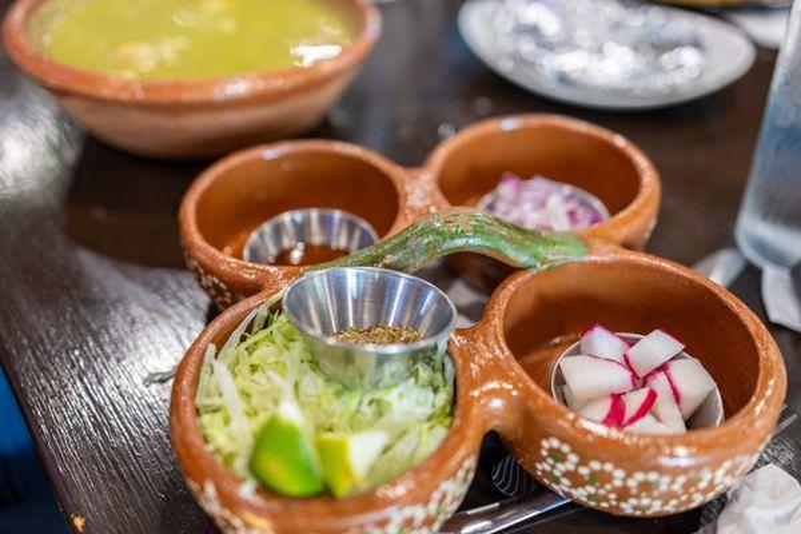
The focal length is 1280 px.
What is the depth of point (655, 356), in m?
0.528
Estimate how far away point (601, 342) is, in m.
0.537
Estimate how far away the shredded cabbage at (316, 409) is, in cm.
48.6
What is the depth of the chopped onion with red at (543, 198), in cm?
63.6
